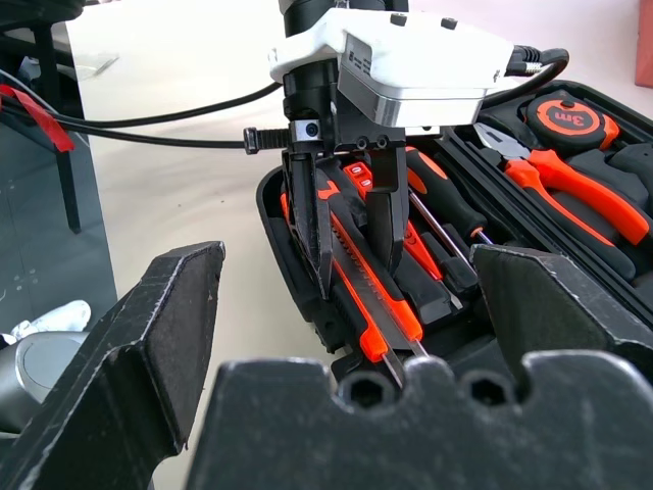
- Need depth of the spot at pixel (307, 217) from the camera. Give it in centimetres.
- 19.2 cm
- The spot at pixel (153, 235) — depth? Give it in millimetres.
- 276 mm
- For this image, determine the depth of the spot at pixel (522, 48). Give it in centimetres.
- 13.5 cm
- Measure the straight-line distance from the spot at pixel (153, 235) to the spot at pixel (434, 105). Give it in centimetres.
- 21.9 cm
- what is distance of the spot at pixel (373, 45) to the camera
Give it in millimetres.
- 112 mm
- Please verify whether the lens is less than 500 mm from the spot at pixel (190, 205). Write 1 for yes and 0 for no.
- 1
